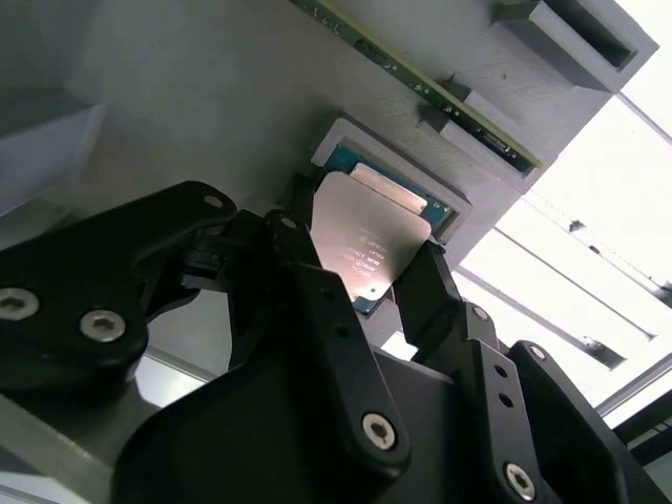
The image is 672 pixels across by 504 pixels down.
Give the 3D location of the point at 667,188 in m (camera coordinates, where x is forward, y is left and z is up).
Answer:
(0.163, -0.132, 0.024)

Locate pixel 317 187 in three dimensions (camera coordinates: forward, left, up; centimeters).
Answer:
(13.7, 0.6, 2.1)

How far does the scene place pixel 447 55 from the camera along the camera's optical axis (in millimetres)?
133

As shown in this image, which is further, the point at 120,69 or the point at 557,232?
the point at 557,232

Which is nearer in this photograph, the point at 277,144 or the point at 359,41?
the point at 359,41

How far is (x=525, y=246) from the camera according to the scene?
0.174 m

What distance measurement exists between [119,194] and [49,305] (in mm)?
106

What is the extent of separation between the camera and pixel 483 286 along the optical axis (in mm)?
183

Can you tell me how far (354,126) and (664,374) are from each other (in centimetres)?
20.3

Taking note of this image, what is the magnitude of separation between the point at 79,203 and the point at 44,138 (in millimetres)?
43

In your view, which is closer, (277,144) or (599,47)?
(599,47)

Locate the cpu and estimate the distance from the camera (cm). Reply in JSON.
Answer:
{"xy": [371, 239], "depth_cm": 14.4}

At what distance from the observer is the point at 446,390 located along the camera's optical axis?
0.289 ft

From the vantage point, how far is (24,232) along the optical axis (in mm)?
164

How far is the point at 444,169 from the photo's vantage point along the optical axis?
150mm

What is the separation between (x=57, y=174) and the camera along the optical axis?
0.138 metres

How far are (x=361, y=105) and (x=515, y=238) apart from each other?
0.086 meters

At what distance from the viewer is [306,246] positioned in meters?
0.105
